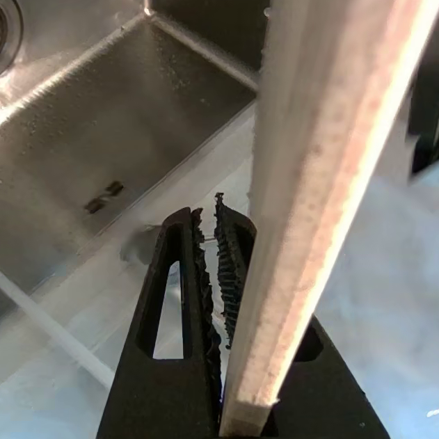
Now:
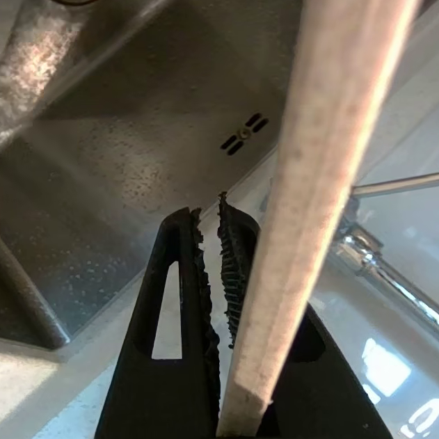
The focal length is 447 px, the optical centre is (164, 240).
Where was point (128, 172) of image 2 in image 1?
[6, 226]
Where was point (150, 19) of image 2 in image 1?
[33, 99]
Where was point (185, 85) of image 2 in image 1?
[59, 155]
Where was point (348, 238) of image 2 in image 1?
hidden
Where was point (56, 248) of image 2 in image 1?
out of view
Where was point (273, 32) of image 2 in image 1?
[133, 115]
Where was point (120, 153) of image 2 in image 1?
[0, 209]
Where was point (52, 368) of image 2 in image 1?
out of view
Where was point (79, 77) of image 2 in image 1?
out of view
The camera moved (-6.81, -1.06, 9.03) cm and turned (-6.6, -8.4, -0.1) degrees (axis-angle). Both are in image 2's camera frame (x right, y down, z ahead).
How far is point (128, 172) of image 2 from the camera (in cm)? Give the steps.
Same point in image 1: (6, 226)
Lens distortion: small
Without the rotation = (6, 226) rotated by (6.6, 8.4, 0.1) degrees = (76, 175)
Shift in x = 76 - 128 = -52 px
Pixels from centre = 76 - 164 = -88 px
Depth = (focal length · move right - pixels from centre · move ahead) / shift = (447 · (-6.81) - (-88) · 9.03) / (-52) = (-3044.07 - (-794.64)) / (-52) = -2249.43 / (-52) = 43.3 cm
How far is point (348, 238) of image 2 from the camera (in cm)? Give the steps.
Same point in image 1: hidden, so can't triangulate
Depth by eye ≈ 38.7 cm
